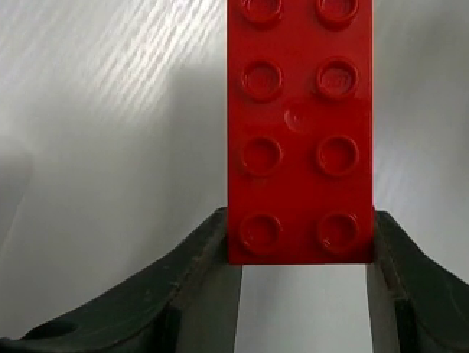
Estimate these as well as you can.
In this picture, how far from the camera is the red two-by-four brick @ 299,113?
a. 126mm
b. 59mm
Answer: a
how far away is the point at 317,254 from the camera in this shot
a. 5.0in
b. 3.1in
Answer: a
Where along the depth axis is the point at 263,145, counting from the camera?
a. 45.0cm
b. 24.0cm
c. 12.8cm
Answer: c
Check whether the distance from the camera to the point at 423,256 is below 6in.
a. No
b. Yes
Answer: b
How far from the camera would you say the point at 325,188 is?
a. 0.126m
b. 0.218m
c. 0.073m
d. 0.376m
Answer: a
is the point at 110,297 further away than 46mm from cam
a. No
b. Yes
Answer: b
